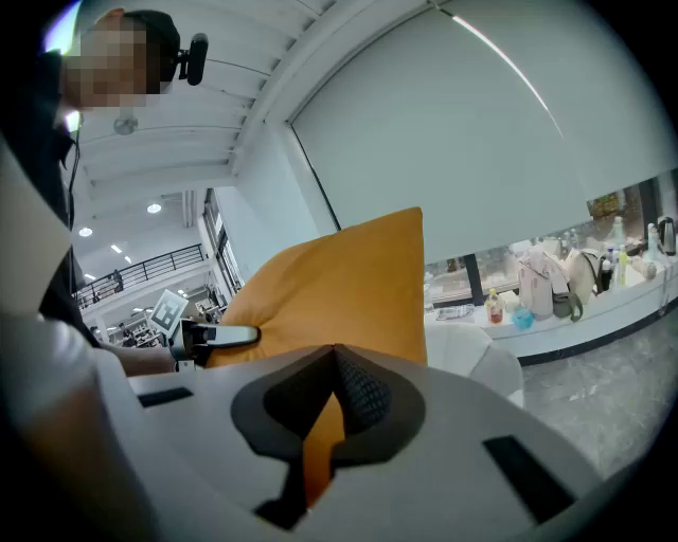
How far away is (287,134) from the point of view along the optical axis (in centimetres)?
129.4

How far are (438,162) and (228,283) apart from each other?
21.836 feet

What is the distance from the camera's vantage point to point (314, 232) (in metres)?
1.33

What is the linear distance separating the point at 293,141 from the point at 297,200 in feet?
2.26

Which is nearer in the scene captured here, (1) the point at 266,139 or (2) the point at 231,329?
(2) the point at 231,329

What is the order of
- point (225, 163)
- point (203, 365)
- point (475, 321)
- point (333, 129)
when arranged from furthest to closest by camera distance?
point (225, 163) > point (333, 129) > point (475, 321) > point (203, 365)

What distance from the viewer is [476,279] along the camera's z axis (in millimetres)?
884

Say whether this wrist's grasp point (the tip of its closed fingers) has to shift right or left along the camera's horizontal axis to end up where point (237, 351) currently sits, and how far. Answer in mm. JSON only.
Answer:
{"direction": "left", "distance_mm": 137}

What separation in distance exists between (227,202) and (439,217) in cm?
320.8

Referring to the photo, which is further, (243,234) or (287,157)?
(243,234)

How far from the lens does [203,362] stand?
19.1cm

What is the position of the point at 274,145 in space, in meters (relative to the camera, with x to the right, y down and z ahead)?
(-0.618, -1.194, 1.256)

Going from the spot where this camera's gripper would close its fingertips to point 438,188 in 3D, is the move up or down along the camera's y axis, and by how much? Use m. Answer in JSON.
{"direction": "up", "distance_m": 0.555}

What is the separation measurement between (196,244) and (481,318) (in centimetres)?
869.3

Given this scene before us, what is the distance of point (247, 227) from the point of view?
2151mm

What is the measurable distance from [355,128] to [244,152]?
4.857 feet

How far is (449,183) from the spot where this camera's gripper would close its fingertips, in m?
1.12

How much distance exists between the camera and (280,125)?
126.1cm

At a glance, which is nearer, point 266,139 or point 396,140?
point 396,140

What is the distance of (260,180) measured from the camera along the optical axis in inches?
62.14

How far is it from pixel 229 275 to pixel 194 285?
213.7cm

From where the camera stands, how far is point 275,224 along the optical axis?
1652 mm

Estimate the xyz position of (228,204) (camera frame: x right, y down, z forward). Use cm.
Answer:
(-199.2, -116.3, 243.1)

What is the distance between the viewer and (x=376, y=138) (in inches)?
37.14

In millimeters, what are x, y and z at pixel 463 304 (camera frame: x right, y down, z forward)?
(928, 261, 1009)

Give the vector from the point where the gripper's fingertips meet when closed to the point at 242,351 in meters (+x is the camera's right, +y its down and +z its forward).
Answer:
(-0.130, 0.064, 0.085)

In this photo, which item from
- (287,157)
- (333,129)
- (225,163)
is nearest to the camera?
(333,129)
